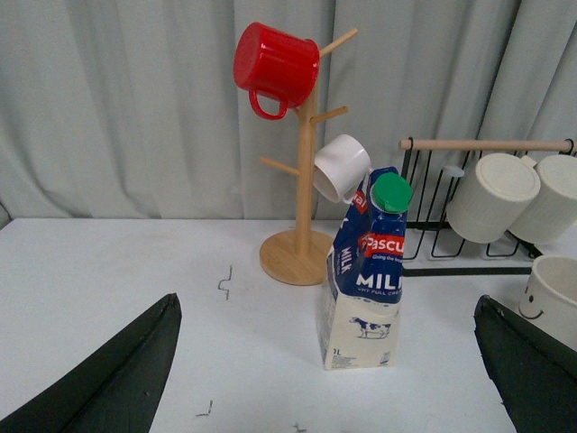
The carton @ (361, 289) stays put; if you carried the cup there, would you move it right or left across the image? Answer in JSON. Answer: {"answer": "left"}
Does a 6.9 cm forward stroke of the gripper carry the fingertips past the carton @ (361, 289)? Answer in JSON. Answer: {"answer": false}
